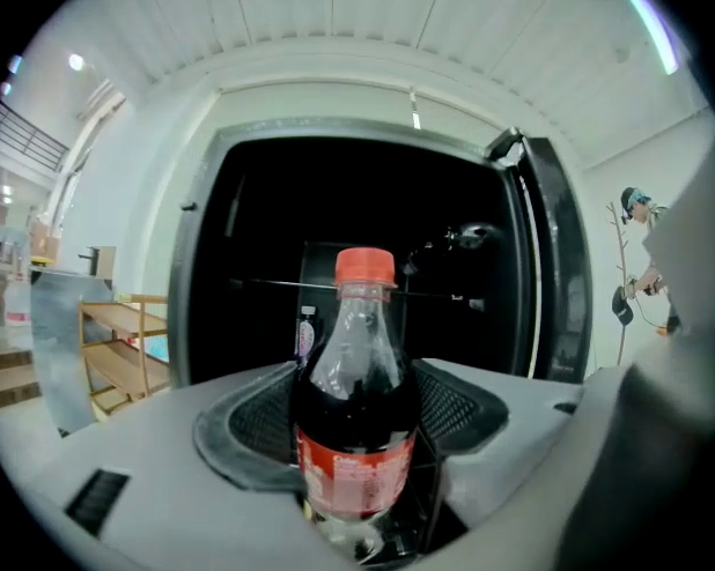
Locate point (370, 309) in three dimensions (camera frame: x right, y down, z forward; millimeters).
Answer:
(7, 13, 96)

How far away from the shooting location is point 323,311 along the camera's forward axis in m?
0.437

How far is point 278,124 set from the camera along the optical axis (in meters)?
0.138

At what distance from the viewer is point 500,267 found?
0.555ft

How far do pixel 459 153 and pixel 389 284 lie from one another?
0.180 meters

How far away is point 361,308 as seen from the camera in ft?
0.317

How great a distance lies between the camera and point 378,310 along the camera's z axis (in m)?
0.097

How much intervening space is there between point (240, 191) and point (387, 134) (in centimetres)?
18.0

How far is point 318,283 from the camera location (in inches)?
17.19

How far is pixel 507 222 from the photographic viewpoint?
0.510ft

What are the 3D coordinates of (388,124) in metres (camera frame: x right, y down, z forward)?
(0.034, -0.173, 0.144)

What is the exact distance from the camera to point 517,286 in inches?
5.72

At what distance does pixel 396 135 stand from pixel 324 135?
7.4cm

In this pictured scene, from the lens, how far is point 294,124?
0.139m

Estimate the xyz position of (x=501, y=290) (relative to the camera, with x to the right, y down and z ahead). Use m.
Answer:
(0.164, 0.007, 0.167)

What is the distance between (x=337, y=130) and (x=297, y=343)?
396 millimetres
